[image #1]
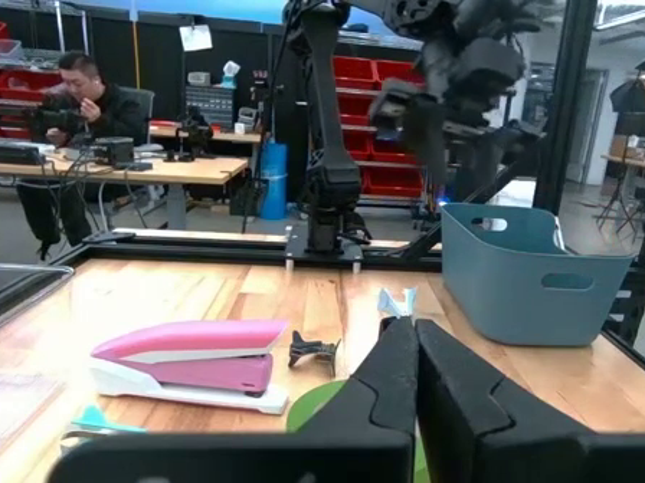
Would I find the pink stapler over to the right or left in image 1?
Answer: left
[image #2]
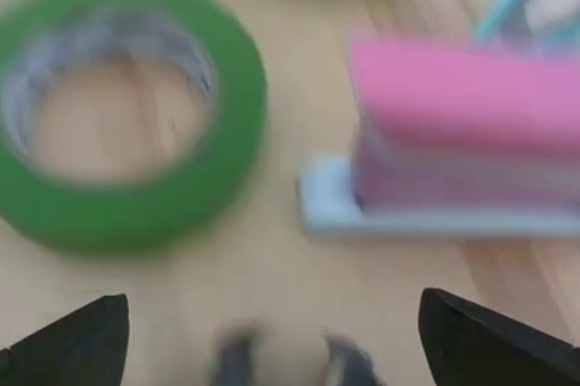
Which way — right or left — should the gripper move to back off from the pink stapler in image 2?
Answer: left
